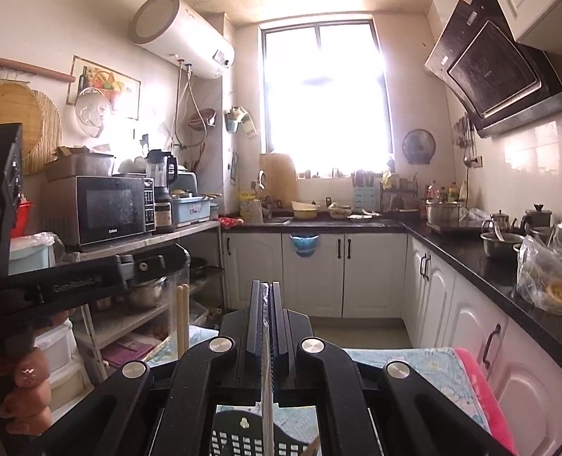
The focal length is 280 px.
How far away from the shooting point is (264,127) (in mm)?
2367

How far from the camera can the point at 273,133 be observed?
2403mm

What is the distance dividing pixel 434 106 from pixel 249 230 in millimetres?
1837

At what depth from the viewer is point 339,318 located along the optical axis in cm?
180.6

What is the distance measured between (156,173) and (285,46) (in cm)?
192.8

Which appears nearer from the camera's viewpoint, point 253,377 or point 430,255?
point 253,377

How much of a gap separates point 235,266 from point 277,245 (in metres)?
0.34

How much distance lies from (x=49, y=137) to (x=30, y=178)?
0.21m

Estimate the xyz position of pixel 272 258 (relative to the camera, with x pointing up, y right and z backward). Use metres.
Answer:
(-0.201, -0.056, -1.843)

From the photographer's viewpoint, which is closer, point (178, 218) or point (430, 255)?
point (430, 255)

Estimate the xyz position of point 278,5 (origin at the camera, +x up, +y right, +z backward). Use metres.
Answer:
(2.021, 0.014, -1.920)

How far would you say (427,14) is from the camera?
1.75 metres

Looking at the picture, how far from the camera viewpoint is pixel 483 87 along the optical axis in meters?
1.00

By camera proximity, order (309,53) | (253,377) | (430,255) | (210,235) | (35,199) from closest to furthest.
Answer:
(253,377) < (35,199) < (430,255) < (210,235) < (309,53)

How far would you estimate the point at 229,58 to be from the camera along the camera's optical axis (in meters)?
1.89

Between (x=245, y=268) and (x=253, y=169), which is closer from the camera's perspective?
(x=245, y=268)

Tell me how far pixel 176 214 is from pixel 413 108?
79.03 inches

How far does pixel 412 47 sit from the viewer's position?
1.90 m

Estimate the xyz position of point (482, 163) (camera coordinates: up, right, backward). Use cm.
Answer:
(41.5, 134.3, -144.6)

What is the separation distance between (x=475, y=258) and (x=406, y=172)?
145.4 centimetres

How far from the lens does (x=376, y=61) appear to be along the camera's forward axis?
2.10m

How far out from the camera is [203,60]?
5.529 ft

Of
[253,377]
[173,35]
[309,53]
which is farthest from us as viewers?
[309,53]
